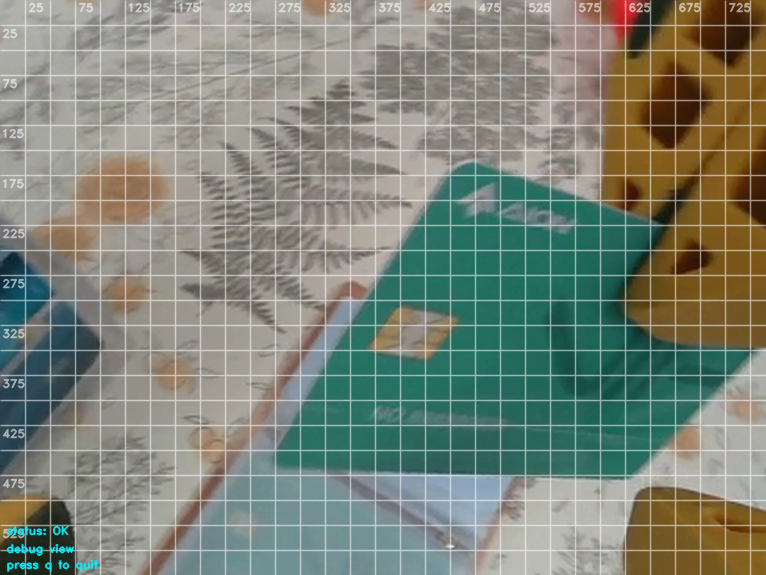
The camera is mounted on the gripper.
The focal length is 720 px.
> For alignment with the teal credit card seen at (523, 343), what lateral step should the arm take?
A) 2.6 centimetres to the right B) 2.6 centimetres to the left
A
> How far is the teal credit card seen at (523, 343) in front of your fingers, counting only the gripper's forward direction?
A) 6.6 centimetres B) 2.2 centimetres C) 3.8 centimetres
B
